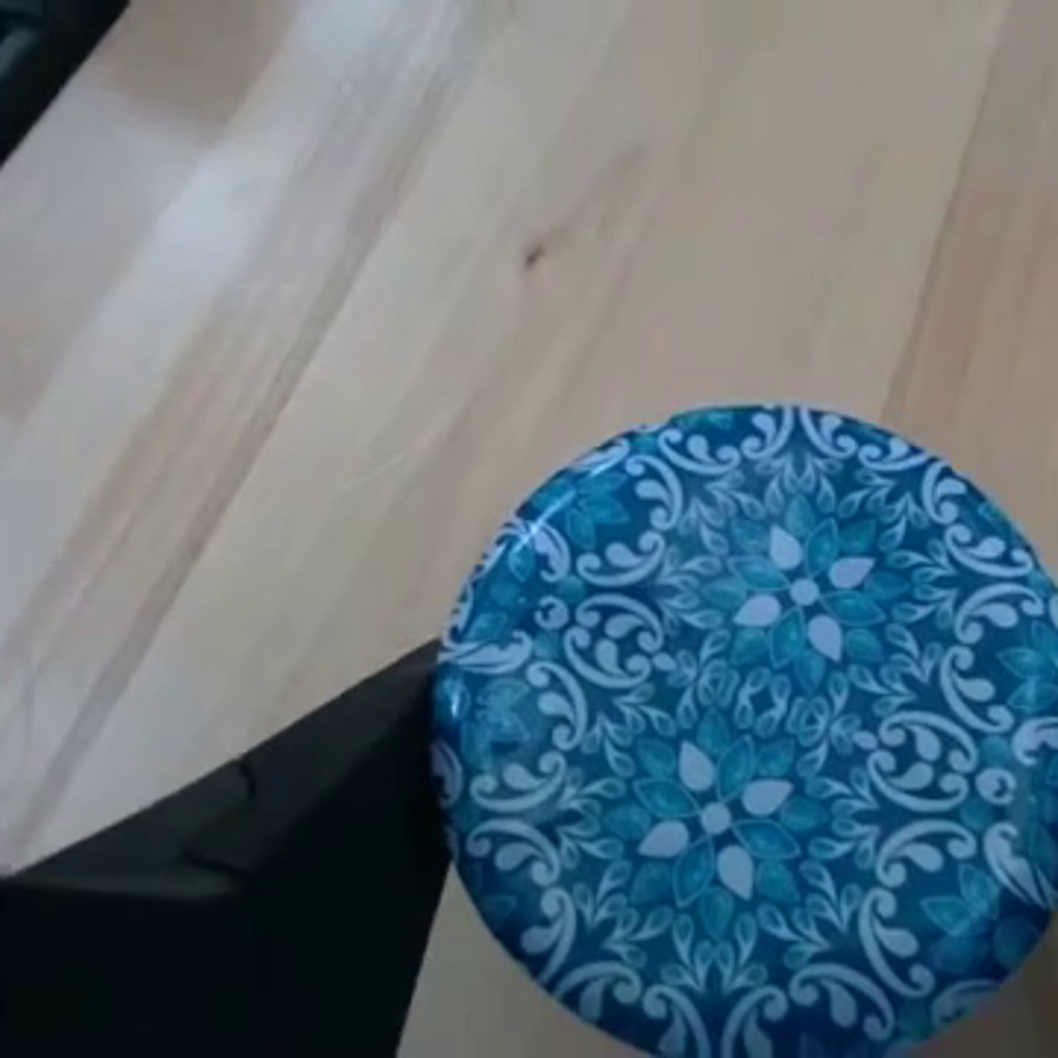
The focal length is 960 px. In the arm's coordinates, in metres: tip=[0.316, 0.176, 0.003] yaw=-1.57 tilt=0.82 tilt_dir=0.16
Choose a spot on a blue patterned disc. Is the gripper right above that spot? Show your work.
Blue patterned disc: at (765, 695)
Where the gripper would land: (758, 684)
Offset right in the image ≈ 0.002 m
Offset up in the image ≈ -0.007 m
Image right, in the arm's axes = (cos(yaw), sin(yaw)) = (cos(-1.57), sin(-1.57)) = (0.001, -1.000)
Image up, in the arm's axes = (-sin(yaw), cos(yaw)) = (1.000, 0.001)
Move = offset right × image right + offset up × image up = 0.002 × (0.001, -1.000) + (-0.007) × (1.000, 0.001) = (-0.007, -0.002) m
New position = tip + move = (0.316, 0.176) + (-0.007, -0.002) = (0.309, 0.174) m
Length of the move = √((-0.007)² + (-0.002)²) = 0.007 m
Lined up (within 0.02 m)? 0.007 < 0.02, so yes
